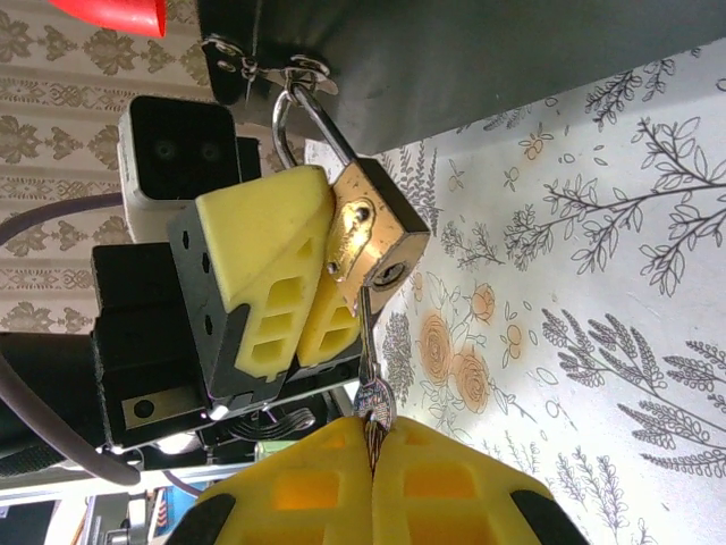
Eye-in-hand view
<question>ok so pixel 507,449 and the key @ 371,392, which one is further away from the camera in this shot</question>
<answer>Pixel 507,449.</answer>
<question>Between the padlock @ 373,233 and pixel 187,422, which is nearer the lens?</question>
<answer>The padlock @ 373,233.</answer>
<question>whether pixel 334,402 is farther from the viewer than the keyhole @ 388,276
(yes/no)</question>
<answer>Yes.</answer>
